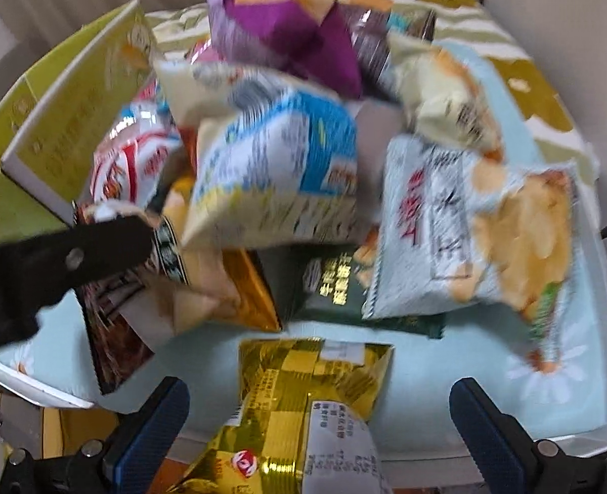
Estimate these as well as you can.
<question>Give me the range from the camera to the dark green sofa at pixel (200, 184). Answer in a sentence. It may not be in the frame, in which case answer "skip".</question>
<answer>skip</answer>
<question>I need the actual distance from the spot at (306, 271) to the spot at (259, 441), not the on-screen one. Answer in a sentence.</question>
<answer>In the real scene, the spot at (306, 271) and the spot at (259, 441) are separated by 0.108 m, point to point.</answer>
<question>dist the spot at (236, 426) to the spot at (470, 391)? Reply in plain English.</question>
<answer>Straight-line distance, the spot at (236, 426) to the spot at (470, 391): 0.081 m.</answer>
